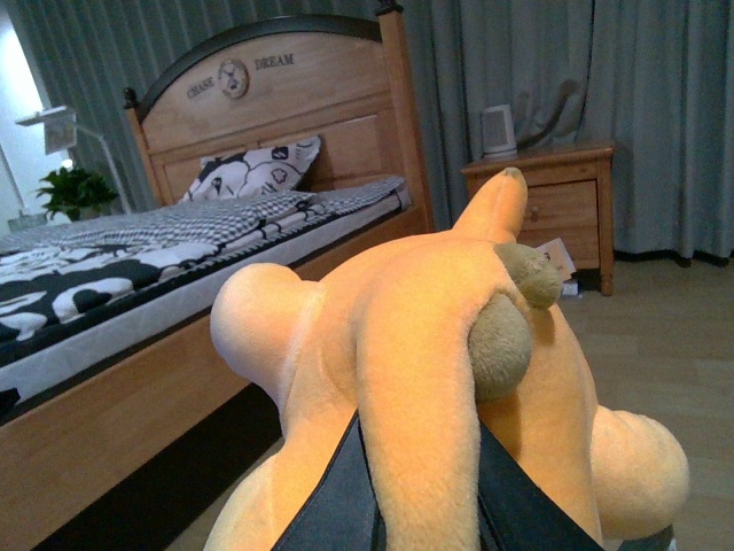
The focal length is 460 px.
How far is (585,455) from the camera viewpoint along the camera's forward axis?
0.377 feet

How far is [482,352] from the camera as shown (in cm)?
8.3

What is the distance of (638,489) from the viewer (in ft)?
0.448

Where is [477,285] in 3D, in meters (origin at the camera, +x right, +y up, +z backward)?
(0.021, -0.001, -0.085)

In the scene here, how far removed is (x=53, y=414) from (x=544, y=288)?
74.3 centimetres

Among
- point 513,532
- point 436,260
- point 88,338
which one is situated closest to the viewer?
point 513,532

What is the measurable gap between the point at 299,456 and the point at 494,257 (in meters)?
0.068

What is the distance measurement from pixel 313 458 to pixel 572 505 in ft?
0.203

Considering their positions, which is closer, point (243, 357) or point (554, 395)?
point (554, 395)

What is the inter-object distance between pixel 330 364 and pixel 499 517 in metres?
0.061

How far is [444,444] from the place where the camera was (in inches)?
2.61

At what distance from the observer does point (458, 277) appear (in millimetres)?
85

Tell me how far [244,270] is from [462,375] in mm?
121

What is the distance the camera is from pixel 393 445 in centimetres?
6.7

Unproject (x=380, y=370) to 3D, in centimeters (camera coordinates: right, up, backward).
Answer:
(0.2, -1.4, -7.4)

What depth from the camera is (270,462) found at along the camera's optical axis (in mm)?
124

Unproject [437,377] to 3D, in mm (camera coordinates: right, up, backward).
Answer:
(11, -15, -72)

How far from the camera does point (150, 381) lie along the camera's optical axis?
75.0 centimetres

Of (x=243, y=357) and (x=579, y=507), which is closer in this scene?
(x=579, y=507)

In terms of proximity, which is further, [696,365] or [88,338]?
[696,365]

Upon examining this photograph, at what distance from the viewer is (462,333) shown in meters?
0.079

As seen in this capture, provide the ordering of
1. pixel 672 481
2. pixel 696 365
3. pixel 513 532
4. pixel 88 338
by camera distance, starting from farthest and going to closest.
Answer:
1. pixel 696 365
2. pixel 88 338
3. pixel 672 481
4. pixel 513 532
